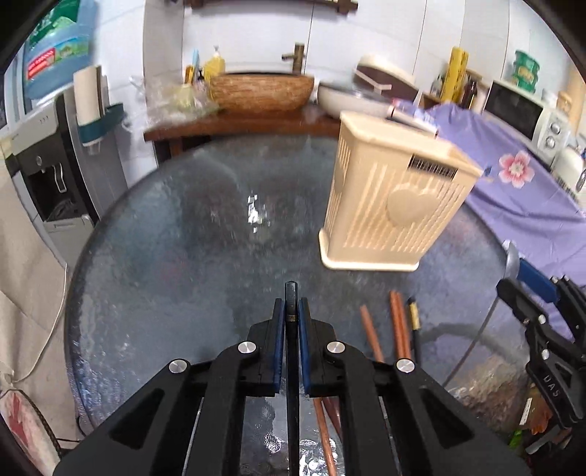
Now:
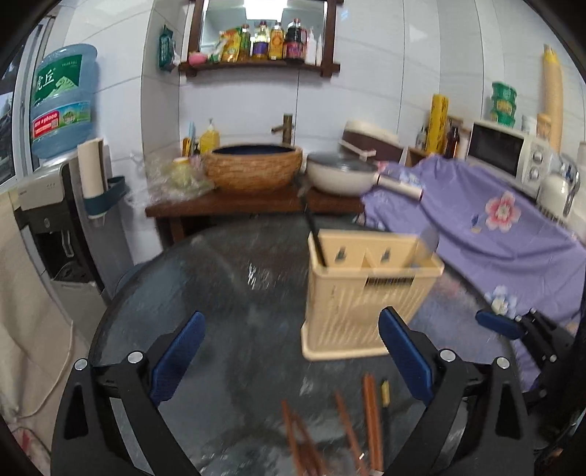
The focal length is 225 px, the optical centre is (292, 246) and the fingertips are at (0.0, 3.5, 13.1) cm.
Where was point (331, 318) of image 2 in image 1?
[365, 208]
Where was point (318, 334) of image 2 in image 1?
[344, 232]
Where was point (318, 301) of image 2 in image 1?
[353, 182]
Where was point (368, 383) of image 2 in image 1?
[397, 302]
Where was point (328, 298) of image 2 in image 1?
[366, 177]
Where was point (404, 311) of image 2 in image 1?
[439, 216]
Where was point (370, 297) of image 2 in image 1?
[410, 186]
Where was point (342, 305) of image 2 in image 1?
[380, 189]
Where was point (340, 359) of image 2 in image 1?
[365, 271]
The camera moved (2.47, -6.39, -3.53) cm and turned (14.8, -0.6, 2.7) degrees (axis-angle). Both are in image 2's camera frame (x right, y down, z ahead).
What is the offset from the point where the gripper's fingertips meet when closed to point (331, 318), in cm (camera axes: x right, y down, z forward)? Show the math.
In image 1: (365, 208)
Lens distortion: too large to triangulate
Depth by eye: about 23.0 cm
Right of the camera: about 4.2 cm
Down from the camera: about 7.8 cm
From the fingertips = (right, down, depth) - fingertips = (4.2, 7.8, 23.0) - (0.0, 3.5, 13.1) = (4.2, 4.3, 9.9) cm
Between the fingers? no
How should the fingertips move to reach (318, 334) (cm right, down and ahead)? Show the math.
In image 1: (344, 232)
Lens distortion: too large to triangulate
Depth by eye: about 24.8 cm
Right of the camera: about 3.0 cm
Down from the camera: about 10.3 cm
From the fingertips = (right, down, depth) - fingertips = (3.0, 10.3, 24.8) - (0.0, 3.5, 13.1) = (3.0, 6.8, 11.7) cm
Between the fingers? no
